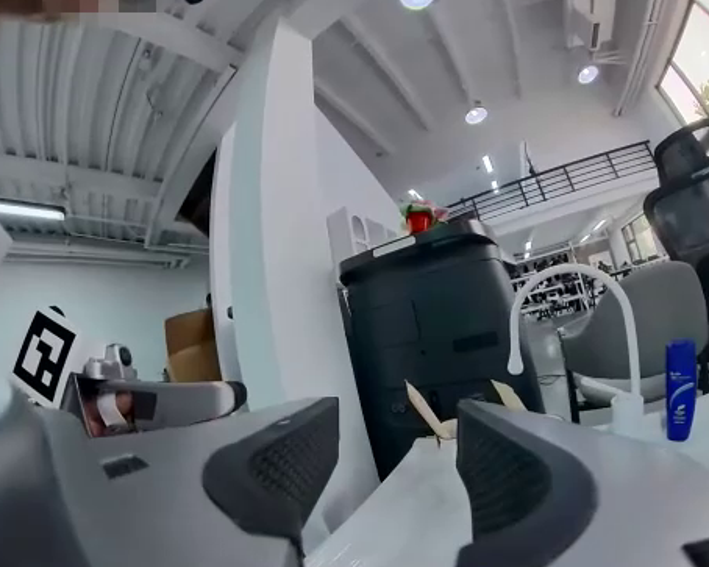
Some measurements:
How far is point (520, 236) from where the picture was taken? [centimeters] Looks like 485.6 centimeters.
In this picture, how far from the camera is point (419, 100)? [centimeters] The camera is 458.2 centimeters from point (419, 100).
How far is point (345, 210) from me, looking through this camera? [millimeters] 2172 millimeters, roughly.
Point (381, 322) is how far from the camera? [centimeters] 70.8 centimeters.
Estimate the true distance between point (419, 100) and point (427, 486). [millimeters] Looks like 6455 millimeters.
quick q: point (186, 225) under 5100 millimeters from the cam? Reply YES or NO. YES
